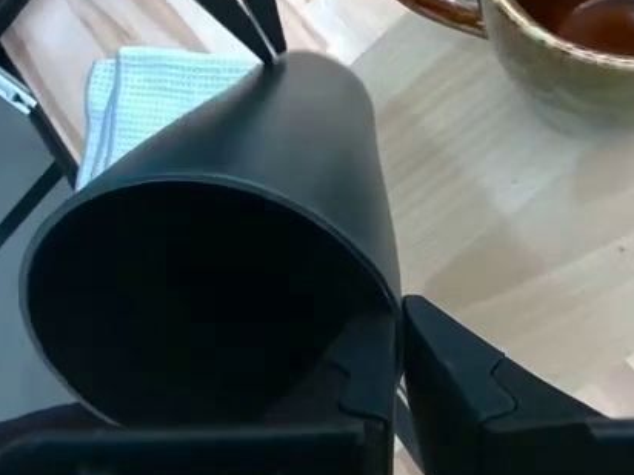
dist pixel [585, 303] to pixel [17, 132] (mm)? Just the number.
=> 2047
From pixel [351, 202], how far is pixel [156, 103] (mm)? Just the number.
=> 458
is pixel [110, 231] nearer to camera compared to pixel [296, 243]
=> yes
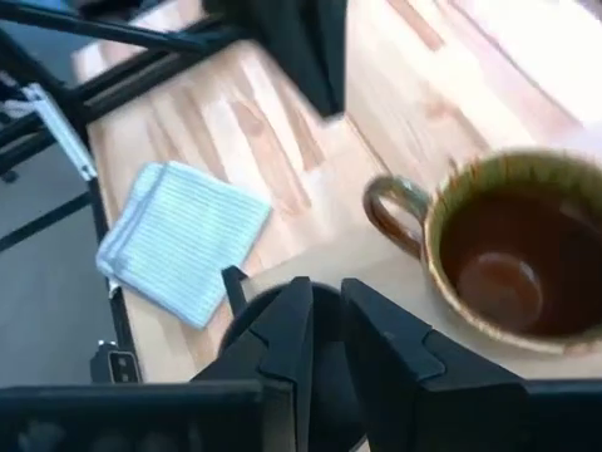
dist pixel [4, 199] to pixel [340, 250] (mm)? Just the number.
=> 2078
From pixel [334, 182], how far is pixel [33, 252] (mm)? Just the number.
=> 1658
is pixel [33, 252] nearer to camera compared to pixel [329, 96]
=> no
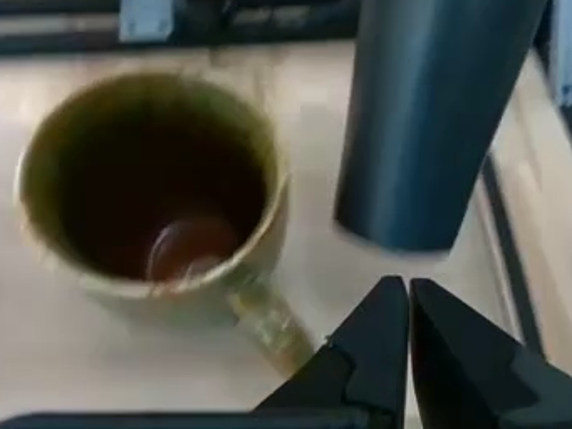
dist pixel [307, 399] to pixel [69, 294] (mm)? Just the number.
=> 292
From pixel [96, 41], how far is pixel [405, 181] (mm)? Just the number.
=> 441
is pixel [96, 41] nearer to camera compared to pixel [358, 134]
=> no
